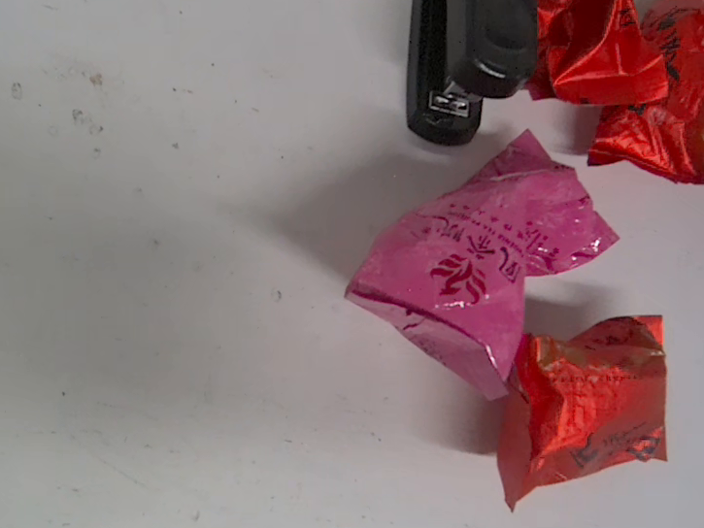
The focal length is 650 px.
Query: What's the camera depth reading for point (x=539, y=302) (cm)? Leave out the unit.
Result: 27.7
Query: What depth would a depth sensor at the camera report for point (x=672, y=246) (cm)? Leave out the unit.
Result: 30.8
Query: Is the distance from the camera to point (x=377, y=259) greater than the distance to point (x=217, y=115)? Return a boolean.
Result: false
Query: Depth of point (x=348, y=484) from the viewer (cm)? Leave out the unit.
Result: 23.3
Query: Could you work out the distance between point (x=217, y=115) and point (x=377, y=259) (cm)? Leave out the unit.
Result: 8.8
